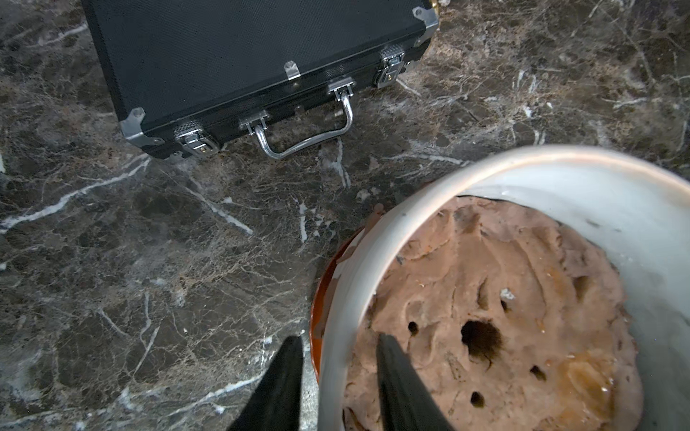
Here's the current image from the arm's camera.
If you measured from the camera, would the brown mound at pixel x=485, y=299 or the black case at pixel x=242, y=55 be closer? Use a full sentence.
Between the brown mound at pixel x=485, y=299 and the black case at pixel x=242, y=55, the lens is nearest to the brown mound.
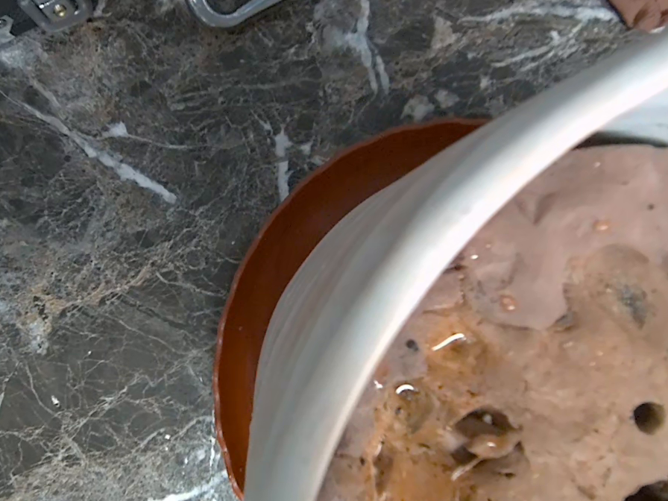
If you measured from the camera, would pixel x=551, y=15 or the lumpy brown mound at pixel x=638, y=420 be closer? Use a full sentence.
Between pixel x=551, y=15 and the lumpy brown mound at pixel x=638, y=420, the lens is nearest to the lumpy brown mound at pixel x=638, y=420.
